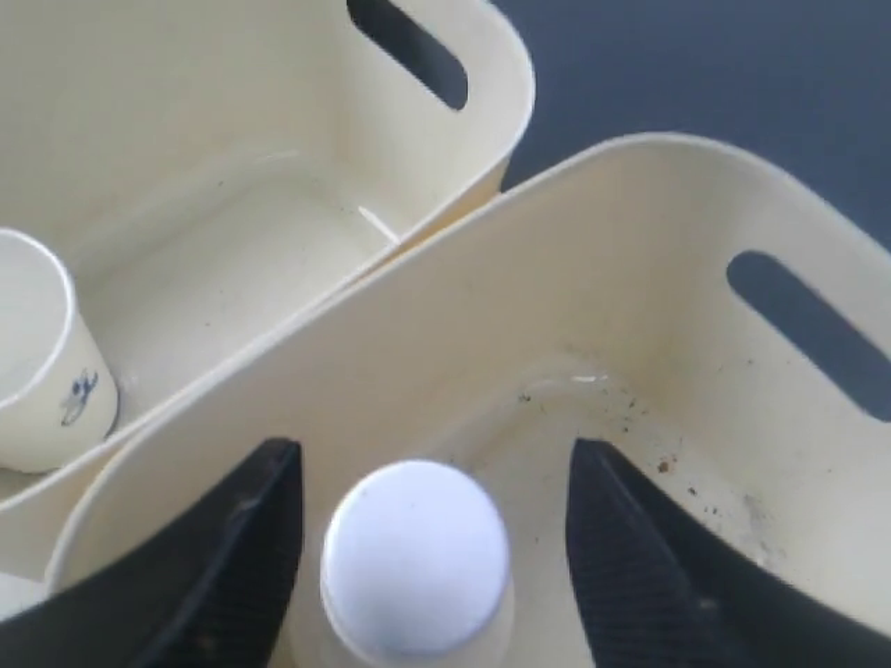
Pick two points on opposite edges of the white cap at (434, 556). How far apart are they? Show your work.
Physical size ≈ 4.0 cm
Edges: (321, 572), (509, 547)
Size in the image = √((509 - 321)² + (572 - 547)²) = 190 px
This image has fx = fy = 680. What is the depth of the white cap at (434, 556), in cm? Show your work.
Distance from the camera = focal length · physical size / size in the image = 680 · 4.0 / 190 = 14.3 cm
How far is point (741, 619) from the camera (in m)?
0.068
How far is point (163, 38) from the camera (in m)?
0.298
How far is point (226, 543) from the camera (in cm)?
8.2
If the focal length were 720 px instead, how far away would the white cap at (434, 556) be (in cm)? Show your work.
Distance from the camera = focal length · physical size / size in the image = 720 · 4.0 / 190 = 15.2 cm
